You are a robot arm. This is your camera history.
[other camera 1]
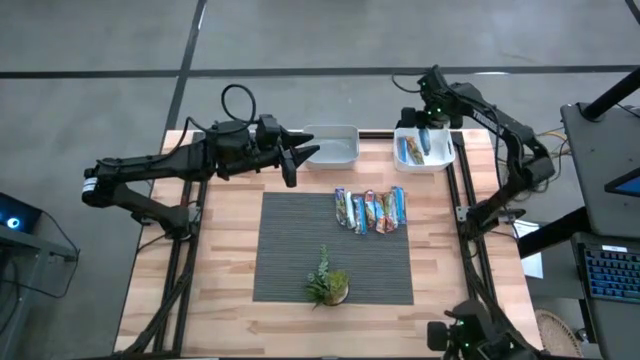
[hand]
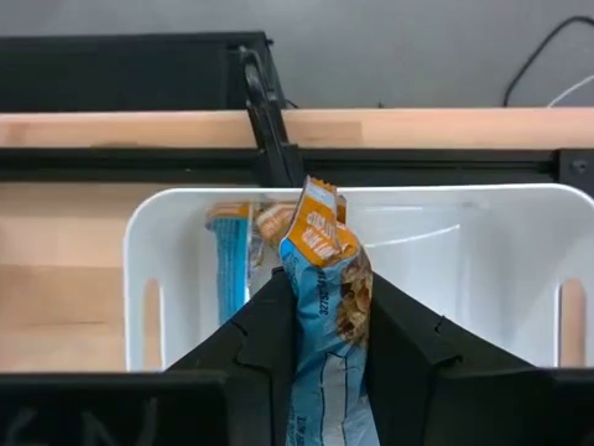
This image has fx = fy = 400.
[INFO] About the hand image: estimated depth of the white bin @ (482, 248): 22 centimetres
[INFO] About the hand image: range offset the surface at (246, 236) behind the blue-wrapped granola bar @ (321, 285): 12 centimetres
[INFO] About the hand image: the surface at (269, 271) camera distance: 20 centimetres
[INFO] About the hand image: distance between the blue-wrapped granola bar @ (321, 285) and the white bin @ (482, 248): 17 centimetres
